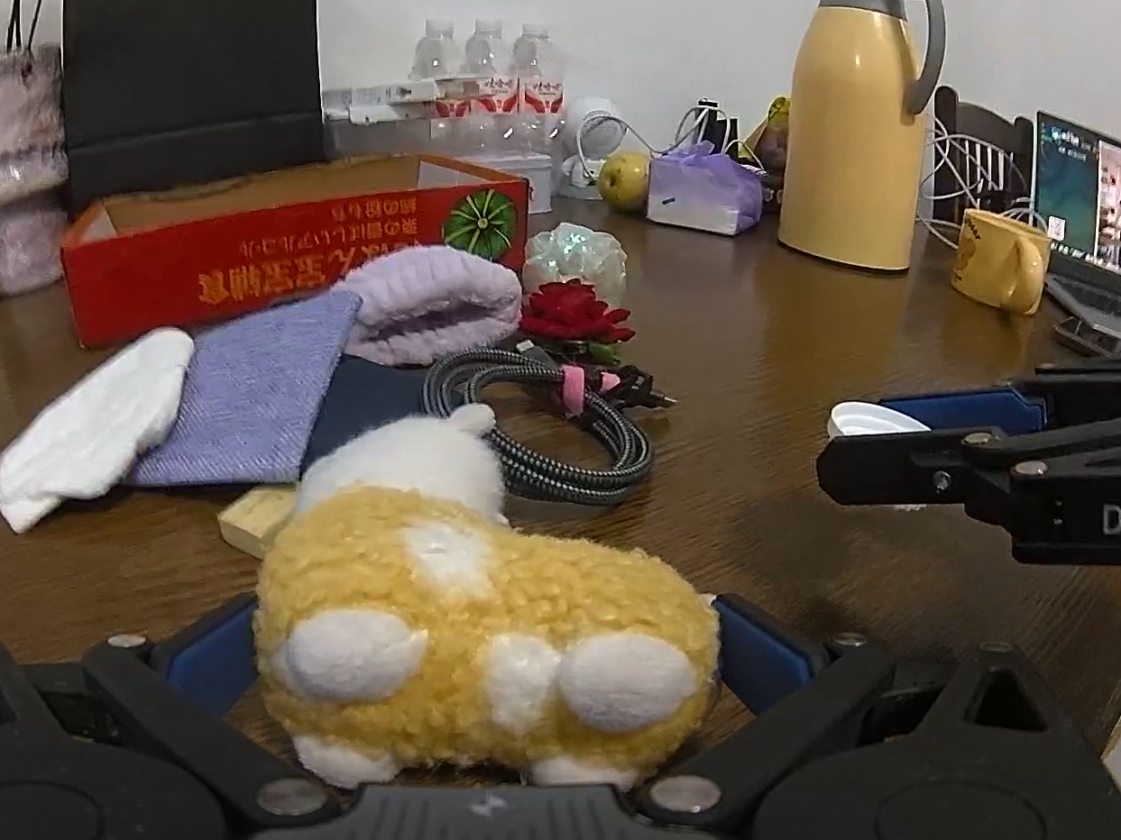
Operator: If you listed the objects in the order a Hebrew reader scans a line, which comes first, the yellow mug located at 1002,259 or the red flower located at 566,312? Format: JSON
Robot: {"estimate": "the yellow mug"}
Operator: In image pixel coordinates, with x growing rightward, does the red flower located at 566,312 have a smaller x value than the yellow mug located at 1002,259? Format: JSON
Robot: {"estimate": "yes"}
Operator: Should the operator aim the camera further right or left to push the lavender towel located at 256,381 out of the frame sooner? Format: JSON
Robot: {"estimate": "right"}
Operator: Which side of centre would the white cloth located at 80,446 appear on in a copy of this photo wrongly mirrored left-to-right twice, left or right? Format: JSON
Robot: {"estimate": "left"}
